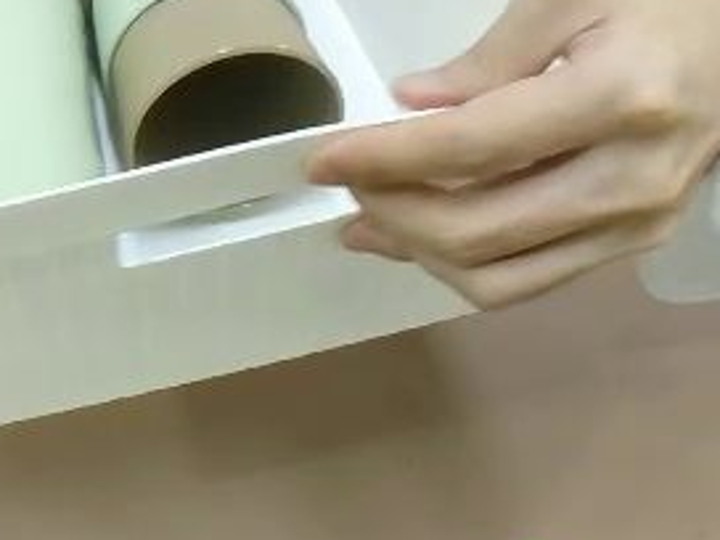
distance camera to the spot at pixel (570, 14): 0.245 m.
closest to lens, the spot at pixel (387, 168) or the spot at pixel (99, 480): The spot at pixel (387, 168).
the spot at pixel (472, 480) distance from lens: 0.510 m.
the spot at pixel (570, 403) observed depth: 0.545 m.
depth reading for the spot at pixel (123, 295): 0.295 m.
the spot at pixel (639, 303) distance from lens: 0.591 m.
the spot at pixel (570, 14) distance from the spot at pixel (123, 295): 0.160 m.
